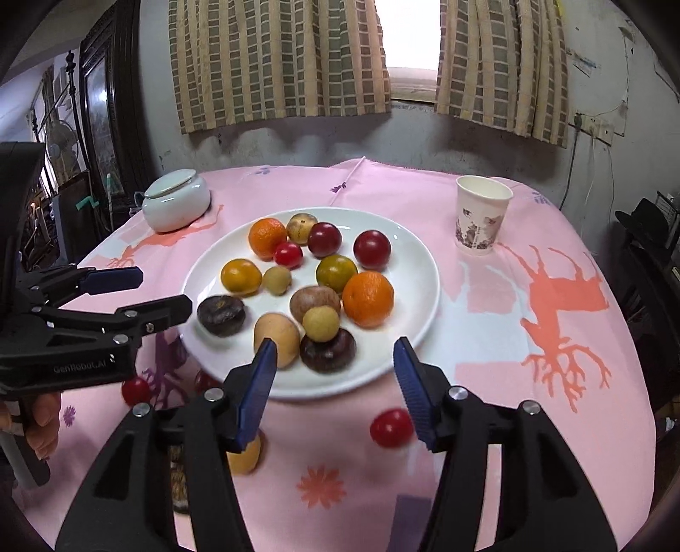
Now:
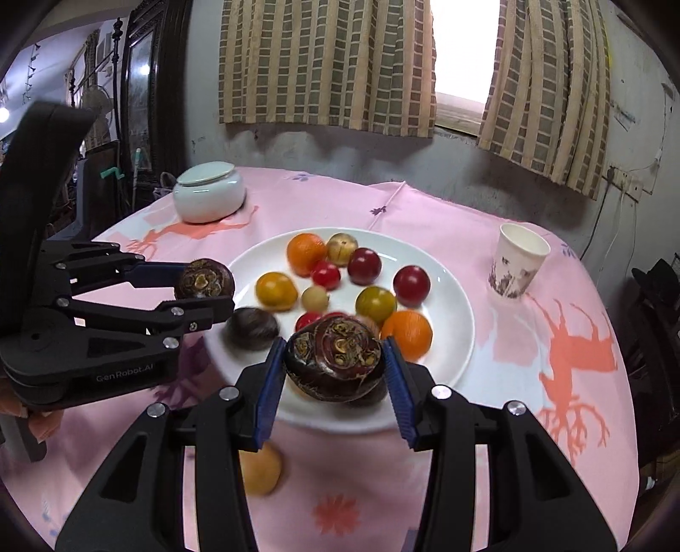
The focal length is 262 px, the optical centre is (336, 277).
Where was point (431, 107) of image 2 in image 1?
[385, 82]
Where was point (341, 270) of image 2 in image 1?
[303, 248]
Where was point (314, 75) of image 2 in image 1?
[265, 71]
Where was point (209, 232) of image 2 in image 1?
[179, 238]
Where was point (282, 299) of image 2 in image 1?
[246, 282]
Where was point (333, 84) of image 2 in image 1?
[285, 76]
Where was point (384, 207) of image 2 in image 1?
[344, 184]
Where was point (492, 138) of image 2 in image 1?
[449, 102]
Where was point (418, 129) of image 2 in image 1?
[375, 105]
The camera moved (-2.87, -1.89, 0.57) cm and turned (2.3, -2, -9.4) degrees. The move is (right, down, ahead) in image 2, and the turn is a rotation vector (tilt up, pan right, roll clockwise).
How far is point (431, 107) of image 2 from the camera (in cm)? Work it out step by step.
Same point in image 1: (385, 82)
Lens distortion: too large to triangulate
Depth by eye ≈ 68.9 cm
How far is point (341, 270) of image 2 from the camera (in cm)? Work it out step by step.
Same point in image 1: (303, 248)
Lens distortion: small
Corrected for the turn = (303, 248) rotated by (-2.3, 2, 9.4) degrees = (317, 254)
Parallax in x = 317 - 341 = -24 px
Pixels from centre = 317 - 336 = -19 px
Depth = (focal length * move right - pixels from centre * move ahead) / parallax = (262 * (-2.87) - (-19) * 0.57) / (-24) = (-751.94 - (-10.83)) / (-24) = -741.11 / (-24) = 30.9 cm
